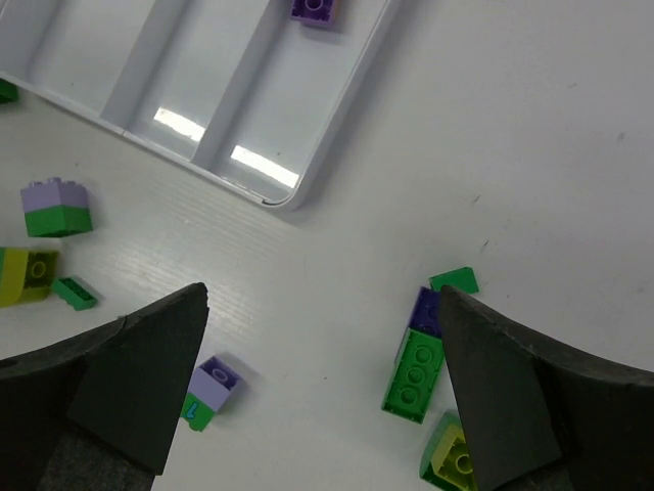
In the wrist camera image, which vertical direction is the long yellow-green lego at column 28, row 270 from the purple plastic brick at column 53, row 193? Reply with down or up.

down

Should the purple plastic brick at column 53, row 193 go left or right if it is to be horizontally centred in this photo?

right

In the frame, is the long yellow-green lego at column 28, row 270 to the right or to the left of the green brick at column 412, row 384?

left

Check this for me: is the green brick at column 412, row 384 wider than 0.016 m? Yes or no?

yes

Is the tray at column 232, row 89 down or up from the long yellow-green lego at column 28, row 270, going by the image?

up

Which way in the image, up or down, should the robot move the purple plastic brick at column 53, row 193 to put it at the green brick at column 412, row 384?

down

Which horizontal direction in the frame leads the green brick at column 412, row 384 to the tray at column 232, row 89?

left

